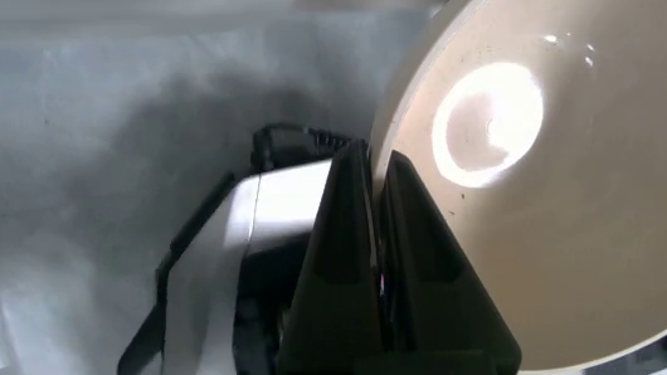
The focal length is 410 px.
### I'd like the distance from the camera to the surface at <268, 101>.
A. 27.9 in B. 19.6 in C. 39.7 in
A. 27.9 in

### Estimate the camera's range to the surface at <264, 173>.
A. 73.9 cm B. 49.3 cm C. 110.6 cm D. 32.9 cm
B. 49.3 cm

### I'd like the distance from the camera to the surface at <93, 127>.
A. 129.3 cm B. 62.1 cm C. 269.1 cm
B. 62.1 cm

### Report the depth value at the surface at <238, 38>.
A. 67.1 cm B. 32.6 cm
A. 67.1 cm

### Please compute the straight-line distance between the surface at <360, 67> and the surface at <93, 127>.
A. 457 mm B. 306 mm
A. 457 mm

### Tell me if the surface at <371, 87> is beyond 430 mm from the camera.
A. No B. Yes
B. Yes

